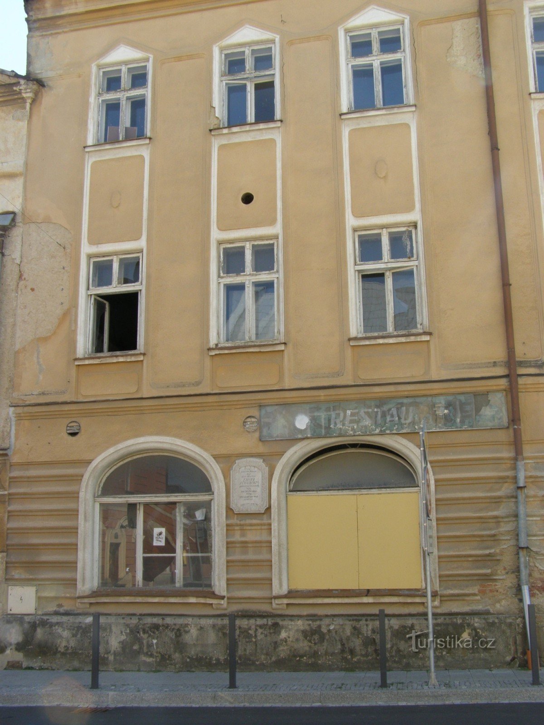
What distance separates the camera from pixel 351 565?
11.3 m

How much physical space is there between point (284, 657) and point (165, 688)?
1.77 meters

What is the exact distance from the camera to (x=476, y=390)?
1124 centimetres

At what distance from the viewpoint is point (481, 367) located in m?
11.3

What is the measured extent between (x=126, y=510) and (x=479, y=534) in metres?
5.28

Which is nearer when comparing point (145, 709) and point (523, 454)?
point (145, 709)

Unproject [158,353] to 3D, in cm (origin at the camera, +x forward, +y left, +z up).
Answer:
(1253, 176, 14)

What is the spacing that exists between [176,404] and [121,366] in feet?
3.73

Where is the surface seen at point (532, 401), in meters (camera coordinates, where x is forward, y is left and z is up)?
(11.08, -3.58, -0.54)

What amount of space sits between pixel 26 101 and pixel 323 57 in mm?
5263

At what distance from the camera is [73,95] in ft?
45.9

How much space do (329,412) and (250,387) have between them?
1274 mm

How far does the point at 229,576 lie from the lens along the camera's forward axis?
38.0 feet

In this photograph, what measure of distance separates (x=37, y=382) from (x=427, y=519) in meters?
6.85

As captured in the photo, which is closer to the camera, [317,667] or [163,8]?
[317,667]

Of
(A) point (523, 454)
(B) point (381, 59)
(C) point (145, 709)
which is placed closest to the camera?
(C) point (145, 709)

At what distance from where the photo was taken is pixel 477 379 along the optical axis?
11227 mm

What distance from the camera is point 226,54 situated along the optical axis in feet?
44.5

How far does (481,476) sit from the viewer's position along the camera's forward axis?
11.0 metres

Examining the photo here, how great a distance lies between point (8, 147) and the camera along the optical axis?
14016 millimetres

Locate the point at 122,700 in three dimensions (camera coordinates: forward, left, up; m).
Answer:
(9.59, 1.78, -4.02)

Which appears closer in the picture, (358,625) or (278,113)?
(358,625)

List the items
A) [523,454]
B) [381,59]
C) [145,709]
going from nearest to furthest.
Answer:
[145,709] → [523,454] → [381,59]
